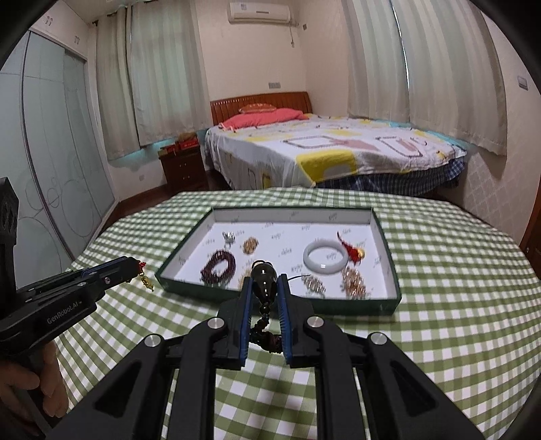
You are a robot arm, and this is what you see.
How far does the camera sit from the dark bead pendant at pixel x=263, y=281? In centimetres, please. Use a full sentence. Measured from the camera, the dark bead pendant at pixel x=263, y=281 is 11.9 centimetres away.
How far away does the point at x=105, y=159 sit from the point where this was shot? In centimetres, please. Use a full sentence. In camera coordinates, the point at x=105, y=159 has a depth of 186.1 centimetres.
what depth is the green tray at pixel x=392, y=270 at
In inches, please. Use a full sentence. Seen from the camera, the green tray at pixel x=392, y=270 lies at a depth of 8.8 inches.
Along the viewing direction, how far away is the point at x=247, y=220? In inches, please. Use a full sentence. Looking through the camera, the point at x=247, y=220 is about 16.8 inches away.
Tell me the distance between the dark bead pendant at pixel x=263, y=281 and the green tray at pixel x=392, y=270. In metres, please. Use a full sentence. distance from the dark bead pendant at pixel x=263, y=281 to the green tray at pixel x=392, y=270 is roughly 0.197 metres
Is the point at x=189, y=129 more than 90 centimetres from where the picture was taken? Yep.
